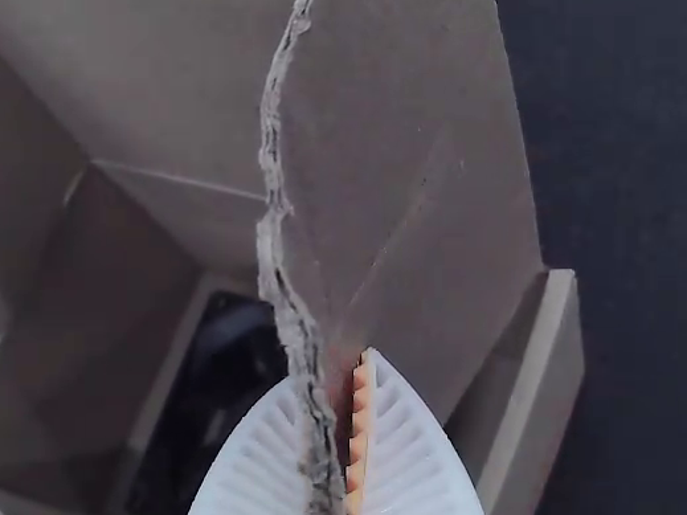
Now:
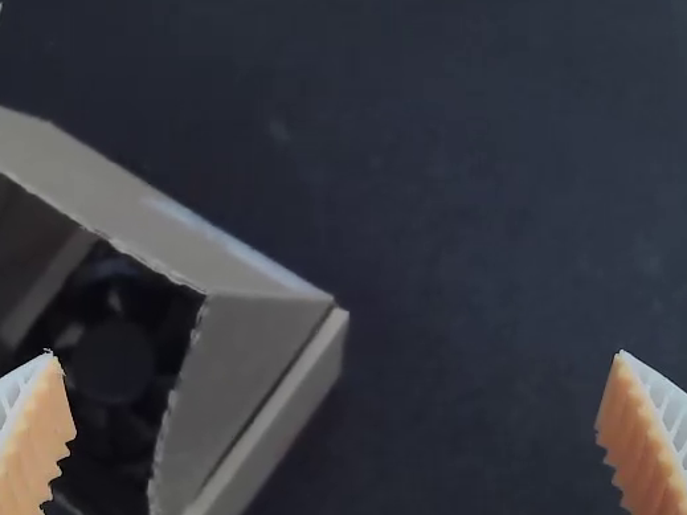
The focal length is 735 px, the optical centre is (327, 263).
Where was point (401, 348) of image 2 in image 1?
[658, 340]
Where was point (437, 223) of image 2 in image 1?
[658, 163]
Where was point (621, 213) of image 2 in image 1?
out of view
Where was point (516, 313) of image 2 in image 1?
out of view
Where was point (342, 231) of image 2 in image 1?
[545, 204]
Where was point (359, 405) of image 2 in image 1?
[620, 433]
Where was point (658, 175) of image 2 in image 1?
out of view
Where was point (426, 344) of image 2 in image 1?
out of view
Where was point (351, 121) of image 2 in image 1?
[515, 68]
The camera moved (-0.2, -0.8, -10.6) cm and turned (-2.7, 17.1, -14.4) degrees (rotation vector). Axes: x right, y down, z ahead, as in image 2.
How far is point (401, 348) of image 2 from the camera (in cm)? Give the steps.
Same point in image 1: (658, 340)
Lens distortion: too large to triangulate
Estimated depth ≈ 37.4 cm
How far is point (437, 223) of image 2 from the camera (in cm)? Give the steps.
Same point in image 1: (658, 163)
Lens distortion: too large to triangulate
Estimated depth ≈ 40.8 cm
